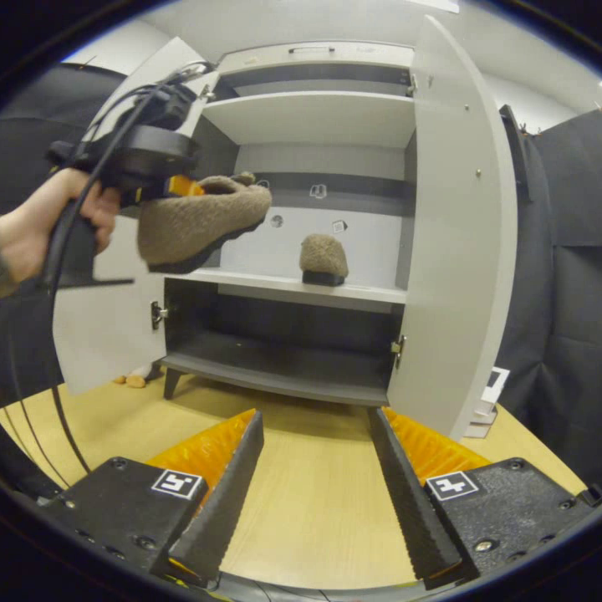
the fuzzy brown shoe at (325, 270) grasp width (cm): 6.9
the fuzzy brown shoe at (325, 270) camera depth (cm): 39.8
